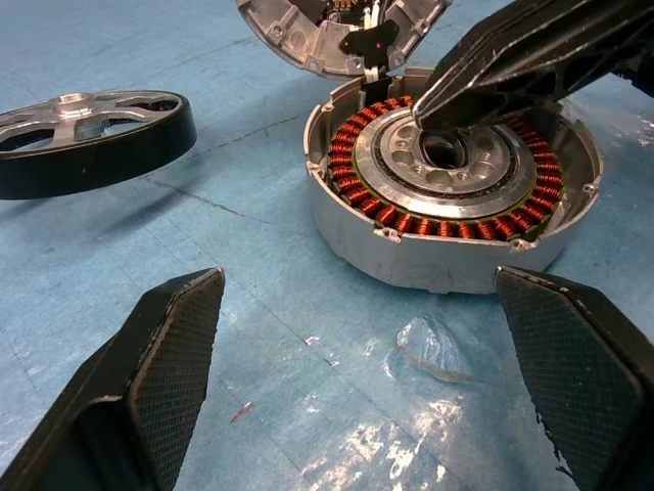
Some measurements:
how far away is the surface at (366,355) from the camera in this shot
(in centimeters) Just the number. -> 12.2
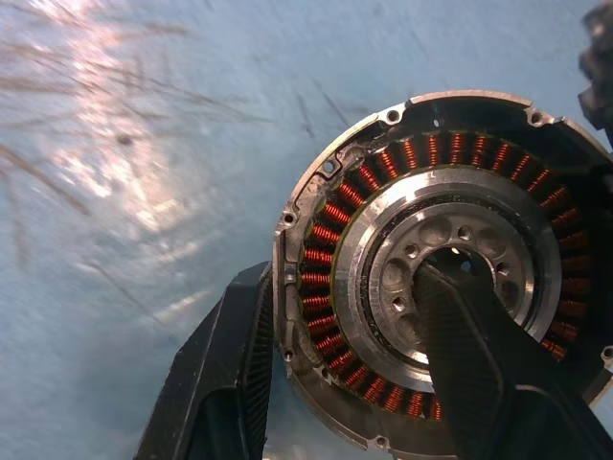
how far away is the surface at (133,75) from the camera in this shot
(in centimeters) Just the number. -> 12.2
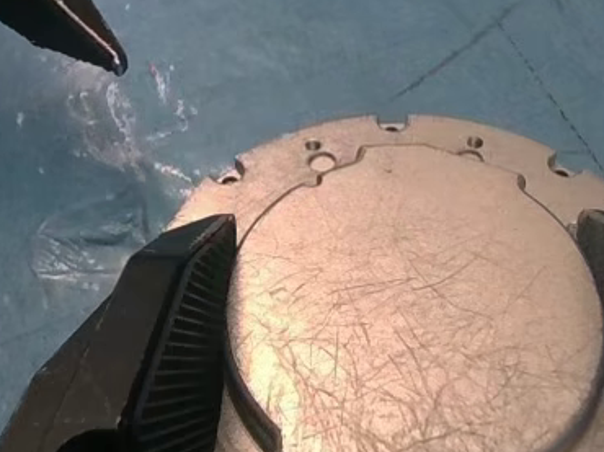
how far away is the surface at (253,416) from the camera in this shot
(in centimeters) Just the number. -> 8.7
